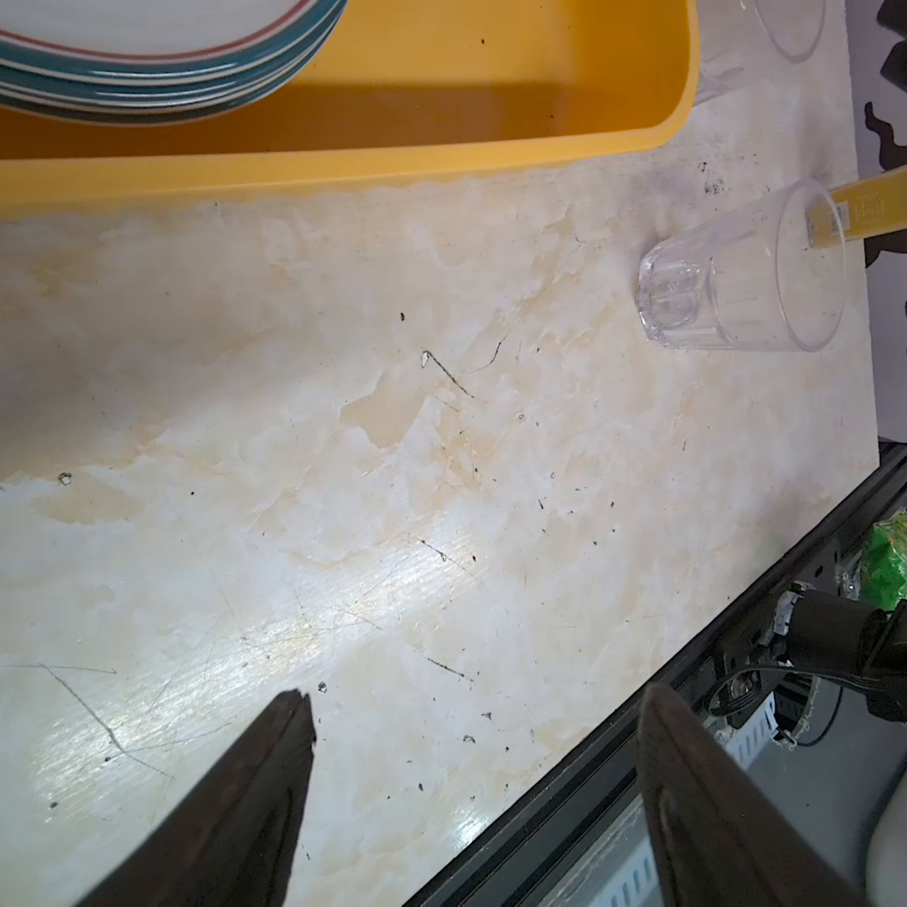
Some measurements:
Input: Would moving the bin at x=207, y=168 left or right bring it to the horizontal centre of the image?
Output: right
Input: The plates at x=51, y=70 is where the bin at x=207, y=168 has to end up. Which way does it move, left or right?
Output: left
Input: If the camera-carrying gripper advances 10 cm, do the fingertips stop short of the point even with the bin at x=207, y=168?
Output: nope
